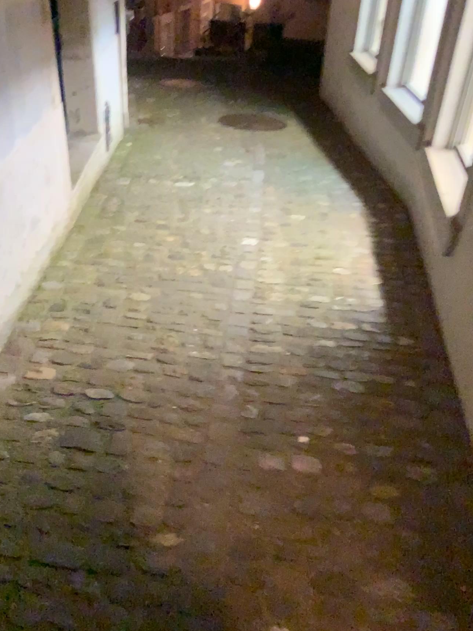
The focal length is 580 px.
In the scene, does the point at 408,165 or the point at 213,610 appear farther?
the point at 408,165

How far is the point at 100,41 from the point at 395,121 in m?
2.18

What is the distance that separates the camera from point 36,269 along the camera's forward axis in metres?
2.49

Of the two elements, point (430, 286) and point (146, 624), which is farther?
point (430, 286)

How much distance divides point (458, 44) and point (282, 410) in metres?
2.43

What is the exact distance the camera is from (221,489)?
1.61 meters

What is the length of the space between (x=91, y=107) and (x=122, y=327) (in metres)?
2.26

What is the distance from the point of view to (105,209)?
135 inches

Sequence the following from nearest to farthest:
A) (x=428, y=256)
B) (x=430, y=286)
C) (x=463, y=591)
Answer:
(x=463, y=591) → (x=430, y=286) → (x=428, y=256)

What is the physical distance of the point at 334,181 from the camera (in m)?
4.13

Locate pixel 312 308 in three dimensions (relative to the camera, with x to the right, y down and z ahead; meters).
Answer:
(0.33, -0.03, 2.53)

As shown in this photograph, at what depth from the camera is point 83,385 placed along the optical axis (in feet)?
6.46

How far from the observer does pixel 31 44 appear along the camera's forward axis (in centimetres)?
230

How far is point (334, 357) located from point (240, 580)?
1015 mm

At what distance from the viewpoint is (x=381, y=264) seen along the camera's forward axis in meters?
2.94

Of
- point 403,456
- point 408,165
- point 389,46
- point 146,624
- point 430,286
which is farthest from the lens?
point 389,46

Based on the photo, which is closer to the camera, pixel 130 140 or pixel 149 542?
pixel 149 542

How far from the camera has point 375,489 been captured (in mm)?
1629

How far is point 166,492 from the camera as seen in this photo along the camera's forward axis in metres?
1.59

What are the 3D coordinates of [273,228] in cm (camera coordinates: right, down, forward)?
(21, -50, 332)

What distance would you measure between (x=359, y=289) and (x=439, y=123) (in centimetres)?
140

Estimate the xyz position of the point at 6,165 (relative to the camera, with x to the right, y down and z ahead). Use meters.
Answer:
(-0.80, -0.52, 2.02)

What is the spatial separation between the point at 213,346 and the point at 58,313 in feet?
2.14
